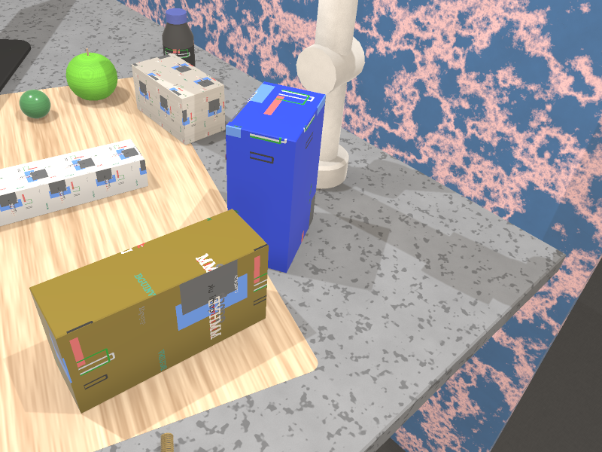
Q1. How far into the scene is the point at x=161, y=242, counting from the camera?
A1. Approx. 472 mm

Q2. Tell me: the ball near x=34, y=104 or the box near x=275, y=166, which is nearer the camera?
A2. The box

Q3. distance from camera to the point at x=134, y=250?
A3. Approx. 462 mm

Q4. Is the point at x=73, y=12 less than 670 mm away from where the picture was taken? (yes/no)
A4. No

